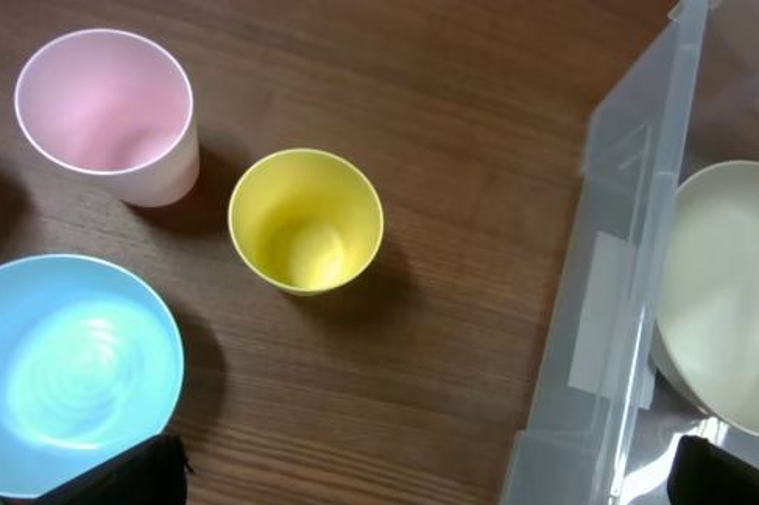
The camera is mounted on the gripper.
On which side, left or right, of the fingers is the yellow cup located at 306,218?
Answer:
From what I can see, left.
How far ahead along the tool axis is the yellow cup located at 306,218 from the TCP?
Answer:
24.5cm or so.
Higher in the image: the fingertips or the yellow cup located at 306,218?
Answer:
In the image, the yellow cup located at 306,218 appears higher than the fingertips.
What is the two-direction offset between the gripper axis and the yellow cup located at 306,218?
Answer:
Move the gripper 8.2cm left and 3.7cm down.
